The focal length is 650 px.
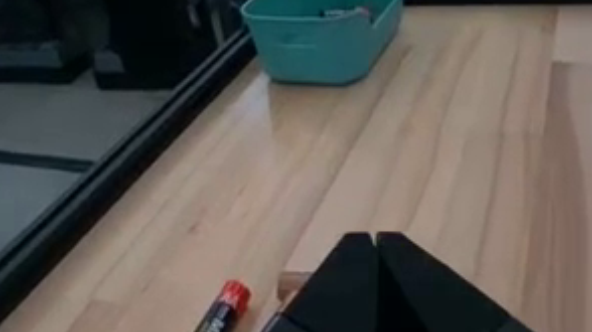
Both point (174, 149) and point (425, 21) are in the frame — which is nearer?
point (174, 149)

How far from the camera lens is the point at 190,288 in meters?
0.338

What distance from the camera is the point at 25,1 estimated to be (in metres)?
2.647

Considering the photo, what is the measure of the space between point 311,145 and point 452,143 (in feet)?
0.303

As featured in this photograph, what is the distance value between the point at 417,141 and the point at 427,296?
34.7 centimetres

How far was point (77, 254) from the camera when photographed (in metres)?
0.376

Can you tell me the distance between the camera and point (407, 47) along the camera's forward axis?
1.786 ft

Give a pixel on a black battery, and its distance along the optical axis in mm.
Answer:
(214,328), 293 mm

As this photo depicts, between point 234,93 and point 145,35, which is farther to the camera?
point 145,35

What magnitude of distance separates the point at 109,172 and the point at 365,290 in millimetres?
362

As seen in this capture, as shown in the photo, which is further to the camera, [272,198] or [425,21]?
[425,21]

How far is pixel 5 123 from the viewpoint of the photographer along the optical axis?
98.23 inches

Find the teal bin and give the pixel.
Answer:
(325, 15)

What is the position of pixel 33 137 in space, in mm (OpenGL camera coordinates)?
(-945, 102, -2358)

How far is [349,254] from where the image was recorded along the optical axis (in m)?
0.093

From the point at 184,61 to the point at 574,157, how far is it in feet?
7.356

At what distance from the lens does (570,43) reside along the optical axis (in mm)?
504

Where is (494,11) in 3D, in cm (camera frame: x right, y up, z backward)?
(17.8, 13.9, -57.7)

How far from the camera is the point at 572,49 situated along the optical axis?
49.4 centimetres
